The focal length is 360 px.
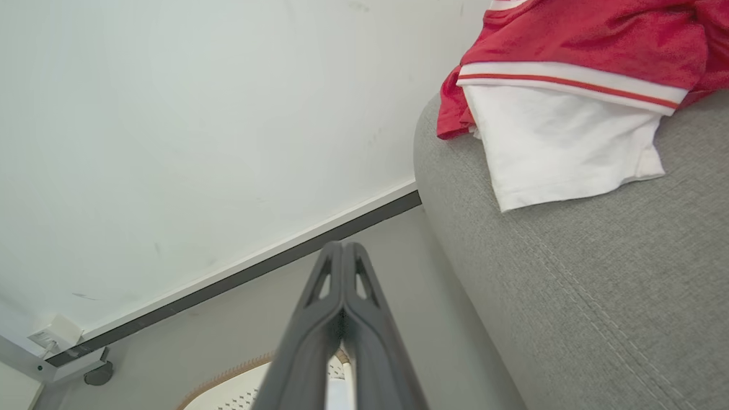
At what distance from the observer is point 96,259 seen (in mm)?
785

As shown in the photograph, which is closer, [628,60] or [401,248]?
[628,60]

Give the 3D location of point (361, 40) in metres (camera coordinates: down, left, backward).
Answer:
(-0.286, 0.007, -0.633)

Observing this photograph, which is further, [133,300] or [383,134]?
[133,300]

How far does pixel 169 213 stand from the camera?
2.473ft

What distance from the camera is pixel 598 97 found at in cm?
22.5

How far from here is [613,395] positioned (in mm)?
175

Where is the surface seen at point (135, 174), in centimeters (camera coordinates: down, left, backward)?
(-6.4, 46.6, -69.4)

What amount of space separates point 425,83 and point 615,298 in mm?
577

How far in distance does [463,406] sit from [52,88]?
2.786ft

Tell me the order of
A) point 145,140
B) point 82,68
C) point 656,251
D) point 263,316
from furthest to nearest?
point 263,316, point 145,140, point 82,68, point 656,251

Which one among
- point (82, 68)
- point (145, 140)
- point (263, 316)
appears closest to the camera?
point (82, 68)

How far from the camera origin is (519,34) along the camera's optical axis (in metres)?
0.26

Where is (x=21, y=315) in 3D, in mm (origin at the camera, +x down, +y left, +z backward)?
(292, 913, -840)

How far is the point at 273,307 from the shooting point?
78.1 cm

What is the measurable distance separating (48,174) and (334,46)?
2.035 feet

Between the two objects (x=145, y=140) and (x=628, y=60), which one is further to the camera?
(x=145, y=140)

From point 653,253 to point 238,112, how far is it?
2.131ft

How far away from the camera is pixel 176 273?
33.21 inches

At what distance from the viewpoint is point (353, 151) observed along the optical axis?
744 millimetres

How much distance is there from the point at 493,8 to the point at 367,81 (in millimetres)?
399

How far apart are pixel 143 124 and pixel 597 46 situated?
2.305 ft

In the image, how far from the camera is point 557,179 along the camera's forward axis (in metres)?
0.24
